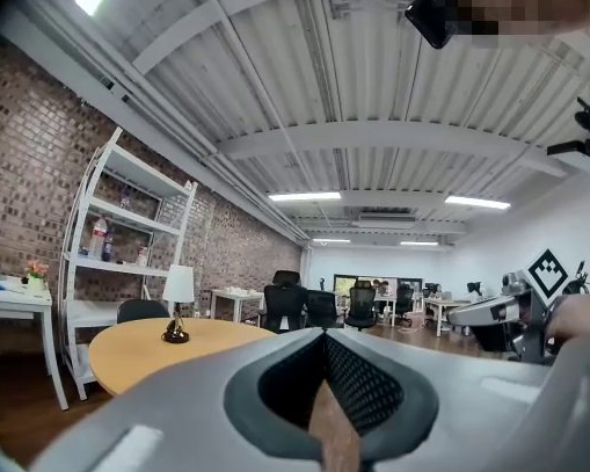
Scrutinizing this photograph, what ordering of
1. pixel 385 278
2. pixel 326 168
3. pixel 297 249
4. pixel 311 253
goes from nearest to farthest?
1. pixel 326 168
2. pixel 385 278
3. pixel 311 253
4. pixel 297 249

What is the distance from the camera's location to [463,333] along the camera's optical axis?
2.513m

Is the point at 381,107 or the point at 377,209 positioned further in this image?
the point at 377,209

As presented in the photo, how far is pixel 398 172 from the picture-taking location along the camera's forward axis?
255.9cm

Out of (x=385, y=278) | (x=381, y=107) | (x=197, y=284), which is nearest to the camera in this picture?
(x=381, y=107)

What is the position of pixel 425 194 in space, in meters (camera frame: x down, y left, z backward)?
(-0.863, -2.549, -2.829)

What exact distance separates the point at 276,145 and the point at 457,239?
569.1 centimetres

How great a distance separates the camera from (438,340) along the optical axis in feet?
7.946

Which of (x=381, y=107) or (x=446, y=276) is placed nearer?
(x=381, y=107)

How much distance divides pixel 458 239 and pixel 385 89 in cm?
514.2

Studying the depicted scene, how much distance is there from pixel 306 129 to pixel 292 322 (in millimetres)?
2418

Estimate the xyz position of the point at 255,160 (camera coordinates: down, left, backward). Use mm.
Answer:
(-1321, 715, -2988)

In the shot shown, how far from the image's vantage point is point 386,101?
4.786 ft

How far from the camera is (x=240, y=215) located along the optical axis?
3596mm

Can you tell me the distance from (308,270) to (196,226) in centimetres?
390.8

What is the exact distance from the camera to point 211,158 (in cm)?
229.8

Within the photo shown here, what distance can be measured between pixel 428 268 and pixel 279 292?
492.7cm

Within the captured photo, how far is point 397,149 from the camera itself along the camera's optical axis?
2072 mm

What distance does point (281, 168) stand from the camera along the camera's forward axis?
3.121 metres

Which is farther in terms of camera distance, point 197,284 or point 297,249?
point 297,249

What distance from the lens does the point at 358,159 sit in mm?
2508

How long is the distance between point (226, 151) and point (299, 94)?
1321mm

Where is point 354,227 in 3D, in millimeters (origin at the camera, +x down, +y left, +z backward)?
(-242, -1683, -4807)
